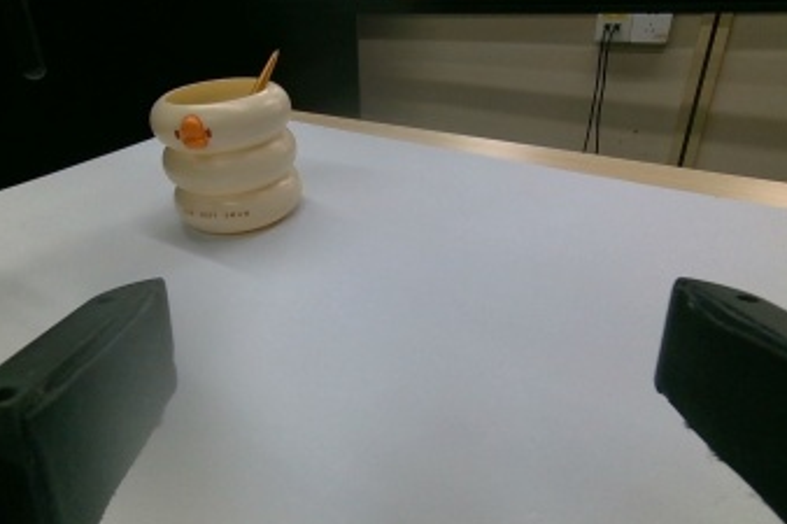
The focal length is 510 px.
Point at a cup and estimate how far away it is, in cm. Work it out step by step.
Location: (227, 159)
Endpoints: (165, 173), (292, 133)
Apparent size = sqrt((292 - 165)^2 + (173 - 133)^2) = 133 px
True size ≈ 9.8 cm
Depth = focal length * true size / apparent size = 510 * 9.8 / 133 = 37.6 cm
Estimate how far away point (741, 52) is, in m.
1.21
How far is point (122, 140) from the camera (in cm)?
108.4
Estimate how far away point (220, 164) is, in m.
0.35
